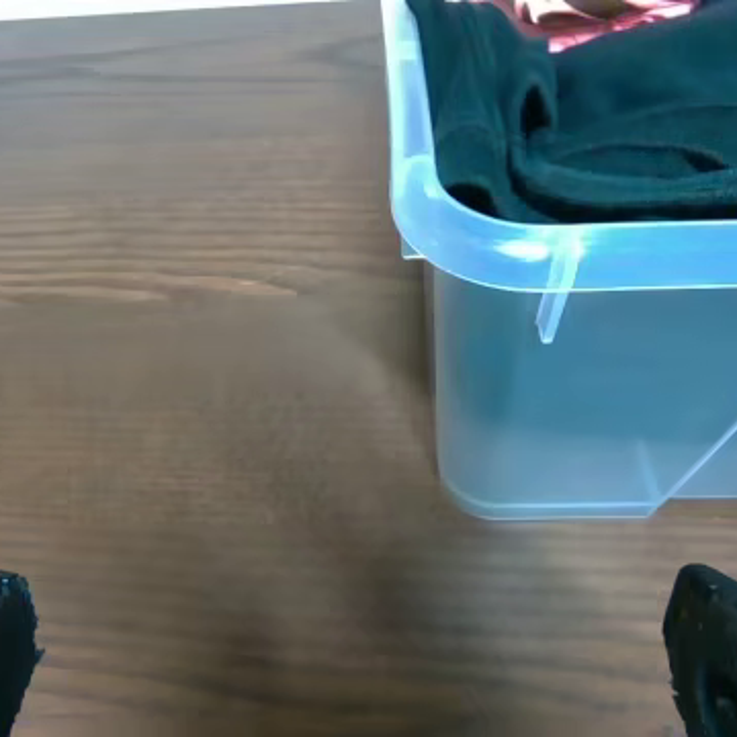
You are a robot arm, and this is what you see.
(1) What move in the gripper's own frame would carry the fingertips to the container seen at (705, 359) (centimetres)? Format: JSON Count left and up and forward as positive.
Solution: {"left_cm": -8.9, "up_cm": 0.5, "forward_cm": 7.2}
